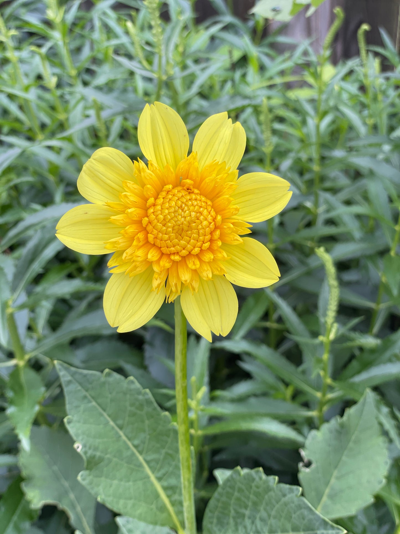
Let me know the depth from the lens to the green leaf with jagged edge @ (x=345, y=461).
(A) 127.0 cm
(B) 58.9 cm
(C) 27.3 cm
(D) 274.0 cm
(C)
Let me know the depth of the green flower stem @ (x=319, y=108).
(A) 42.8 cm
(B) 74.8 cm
(A)
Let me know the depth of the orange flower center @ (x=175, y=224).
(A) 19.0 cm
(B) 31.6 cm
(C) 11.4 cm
(A)
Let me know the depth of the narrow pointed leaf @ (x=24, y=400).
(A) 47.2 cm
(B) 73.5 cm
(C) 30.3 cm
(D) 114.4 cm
(C)
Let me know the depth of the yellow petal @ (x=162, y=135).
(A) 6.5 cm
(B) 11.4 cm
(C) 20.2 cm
(C)
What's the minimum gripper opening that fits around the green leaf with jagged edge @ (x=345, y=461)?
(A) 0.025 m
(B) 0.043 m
(B)
